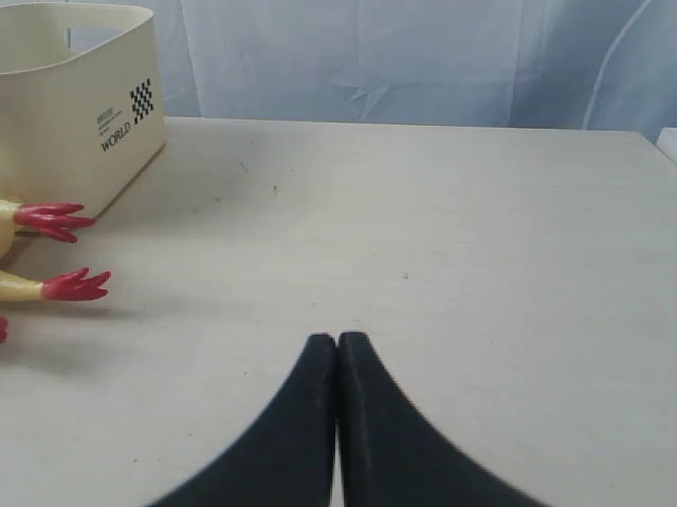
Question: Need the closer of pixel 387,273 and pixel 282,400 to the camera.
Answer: Pixel 282,400

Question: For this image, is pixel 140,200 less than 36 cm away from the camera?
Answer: No

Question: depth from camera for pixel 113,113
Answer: 46.9 cm

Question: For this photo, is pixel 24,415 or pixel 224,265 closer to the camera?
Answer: Pixel 24,415

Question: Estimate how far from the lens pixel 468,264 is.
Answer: 42.5 cm

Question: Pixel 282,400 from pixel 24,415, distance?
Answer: 28.9 cm

